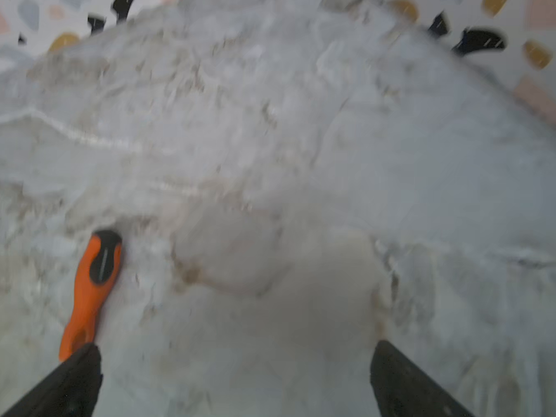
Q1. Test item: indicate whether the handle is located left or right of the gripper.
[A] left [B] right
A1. A

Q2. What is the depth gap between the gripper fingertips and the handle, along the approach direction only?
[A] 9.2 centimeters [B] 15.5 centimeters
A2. A

